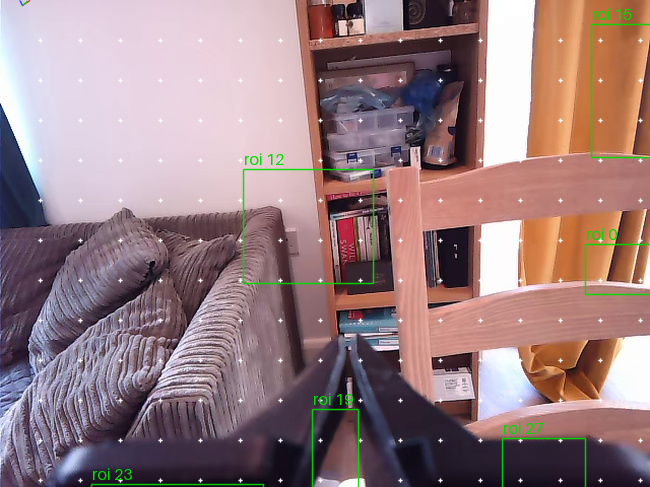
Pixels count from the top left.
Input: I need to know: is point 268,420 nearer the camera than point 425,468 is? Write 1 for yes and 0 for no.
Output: 0
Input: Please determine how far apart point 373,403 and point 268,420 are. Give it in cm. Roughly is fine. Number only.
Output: 2
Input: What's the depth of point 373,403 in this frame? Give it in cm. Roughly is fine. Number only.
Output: 9
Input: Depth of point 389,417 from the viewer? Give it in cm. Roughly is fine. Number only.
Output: 9
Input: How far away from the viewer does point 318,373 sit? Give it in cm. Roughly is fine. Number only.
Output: 11
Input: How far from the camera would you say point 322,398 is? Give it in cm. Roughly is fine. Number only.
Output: 9
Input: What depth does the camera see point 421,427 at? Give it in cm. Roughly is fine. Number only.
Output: 8
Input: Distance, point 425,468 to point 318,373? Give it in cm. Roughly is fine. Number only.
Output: 5
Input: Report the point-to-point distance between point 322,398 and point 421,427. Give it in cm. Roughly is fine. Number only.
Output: 2
